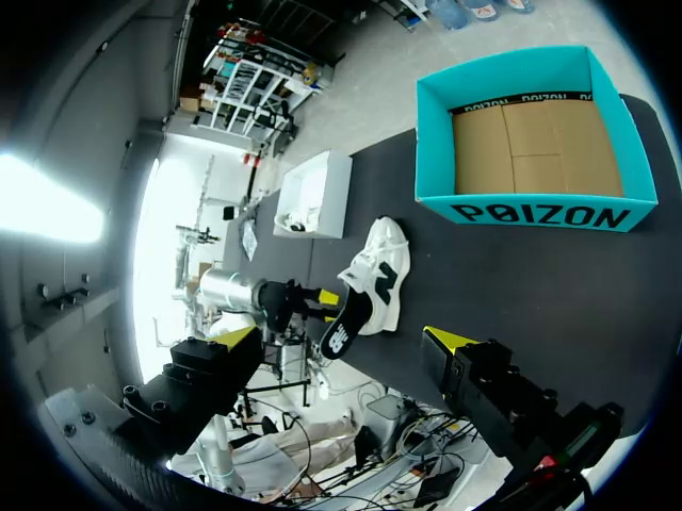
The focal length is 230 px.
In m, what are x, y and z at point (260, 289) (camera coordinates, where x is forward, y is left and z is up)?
(0.513, 0.198, -0.091)

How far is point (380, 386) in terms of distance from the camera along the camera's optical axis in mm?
1446

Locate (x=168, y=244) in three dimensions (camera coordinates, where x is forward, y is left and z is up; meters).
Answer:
(3.672, 3.617, 0.139)

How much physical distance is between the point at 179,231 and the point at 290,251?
3.768ft

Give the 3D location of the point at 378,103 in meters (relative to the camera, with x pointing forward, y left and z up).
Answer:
(1.887, -0.357, 1.469)

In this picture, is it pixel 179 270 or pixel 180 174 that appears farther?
pixel 180 174

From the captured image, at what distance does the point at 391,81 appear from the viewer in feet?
5.793

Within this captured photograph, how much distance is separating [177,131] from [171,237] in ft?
8.074

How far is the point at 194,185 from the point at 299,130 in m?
2.725

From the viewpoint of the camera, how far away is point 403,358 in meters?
0.494

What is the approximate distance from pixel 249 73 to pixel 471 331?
394.2 centimetres

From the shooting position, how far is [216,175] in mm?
4397

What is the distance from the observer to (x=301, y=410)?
7.410 feet

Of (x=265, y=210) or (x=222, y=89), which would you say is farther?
(x=222, y=89)

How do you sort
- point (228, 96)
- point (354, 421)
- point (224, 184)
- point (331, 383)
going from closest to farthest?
point (354, 421) < point (331, 383) < point (228, 96) < point (224, 184)

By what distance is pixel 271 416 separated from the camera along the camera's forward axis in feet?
9.380

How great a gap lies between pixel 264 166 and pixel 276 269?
13.719ft

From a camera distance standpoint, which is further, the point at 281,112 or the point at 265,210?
the point at 281,112

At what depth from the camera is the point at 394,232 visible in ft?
1.708

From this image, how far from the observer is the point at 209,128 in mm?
4022

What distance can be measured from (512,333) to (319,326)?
63.3cm

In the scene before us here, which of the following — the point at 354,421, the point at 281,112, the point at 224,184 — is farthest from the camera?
the point at 224,184

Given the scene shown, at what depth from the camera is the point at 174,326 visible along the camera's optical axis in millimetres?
1638
